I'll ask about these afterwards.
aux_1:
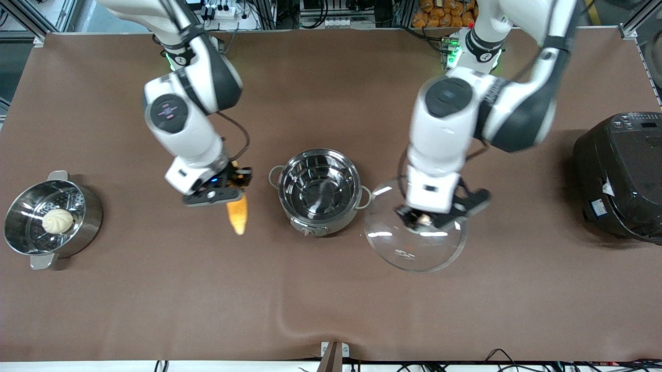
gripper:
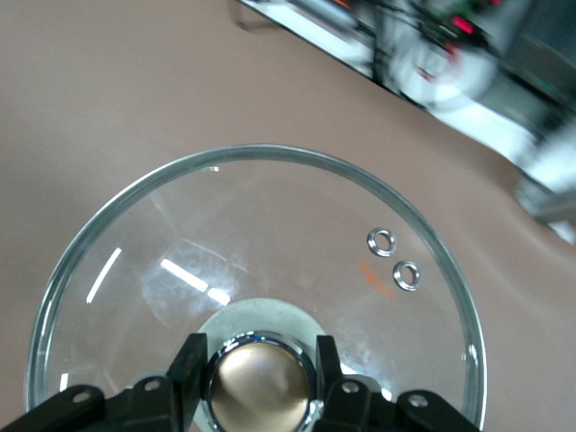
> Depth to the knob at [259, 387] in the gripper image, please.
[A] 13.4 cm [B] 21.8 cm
A
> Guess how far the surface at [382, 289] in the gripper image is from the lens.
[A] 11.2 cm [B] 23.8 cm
B
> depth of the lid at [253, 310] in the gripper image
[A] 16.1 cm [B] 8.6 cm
A
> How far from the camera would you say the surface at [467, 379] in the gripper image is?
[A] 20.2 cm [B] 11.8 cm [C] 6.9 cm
A
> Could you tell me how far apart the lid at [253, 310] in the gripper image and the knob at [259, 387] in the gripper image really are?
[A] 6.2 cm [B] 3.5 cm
B
